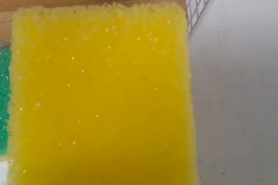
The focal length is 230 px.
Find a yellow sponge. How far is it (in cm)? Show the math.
Position in the image: (100, 115)
Endpoints: (10, 159), (196, 157)
Size in pixels = √((196 - 10)² + (159 - 157)²) = 186 px
True size ≈ 6.5 cm
Depth = focal length · true size / size in pixels = 230 · 6.5 / 186 = 8.0 cm
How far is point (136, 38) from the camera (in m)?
0.084
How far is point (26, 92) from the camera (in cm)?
8.1
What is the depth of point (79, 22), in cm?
8.4
